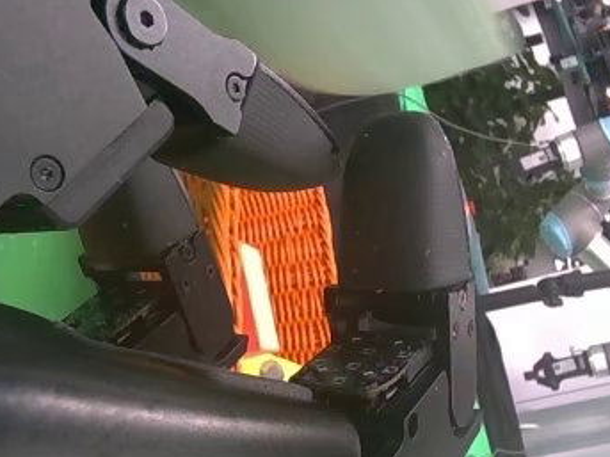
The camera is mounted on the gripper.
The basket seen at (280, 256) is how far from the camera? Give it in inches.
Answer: Roughly 21in from the viewpoint.
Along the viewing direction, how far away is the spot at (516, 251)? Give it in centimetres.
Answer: About 530cm from the camera.
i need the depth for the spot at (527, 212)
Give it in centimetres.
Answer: Looks like 495cm.
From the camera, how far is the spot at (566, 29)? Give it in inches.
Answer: I'd say 239in.
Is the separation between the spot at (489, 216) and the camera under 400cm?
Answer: no
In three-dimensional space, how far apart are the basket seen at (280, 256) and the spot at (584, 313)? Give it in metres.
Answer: My estimate is 1.90m.
